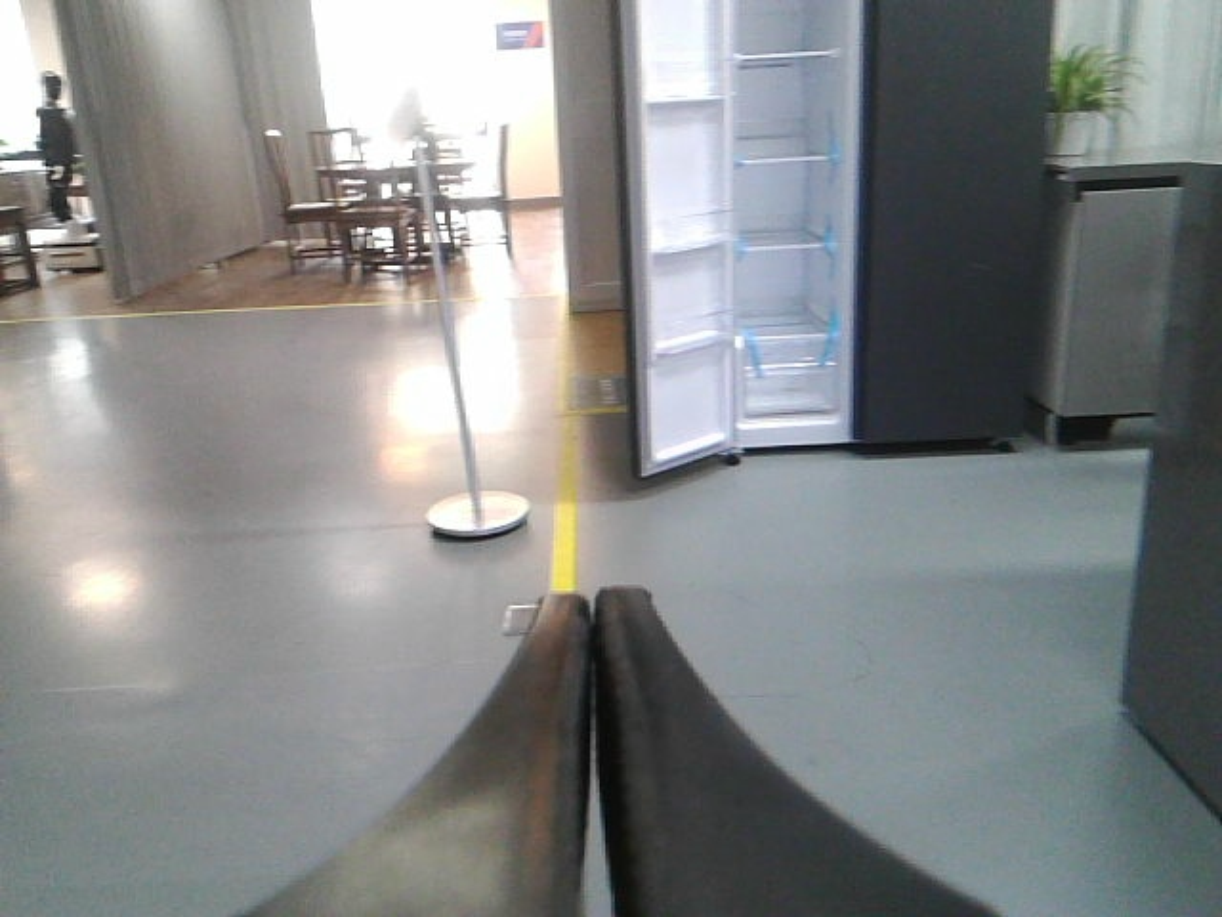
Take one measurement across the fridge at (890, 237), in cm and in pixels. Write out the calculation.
Actual span ≈ 116.7 cm
Endpoints: (623, 237), (1037, 237)
Span in pixels = 1037 - 623 = 414 px
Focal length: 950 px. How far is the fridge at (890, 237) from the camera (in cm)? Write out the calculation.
Depth = focal length · actual span / span in pixels = 950 · 116.7 / 414 = 267.8 cm
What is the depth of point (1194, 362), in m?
1.357
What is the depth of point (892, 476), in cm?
264.2
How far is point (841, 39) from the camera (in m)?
2.610
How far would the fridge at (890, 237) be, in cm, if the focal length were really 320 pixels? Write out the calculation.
Depth = focal length · actual span / span in pixels = 320 · 116.7 / 414 = 90.2 cm
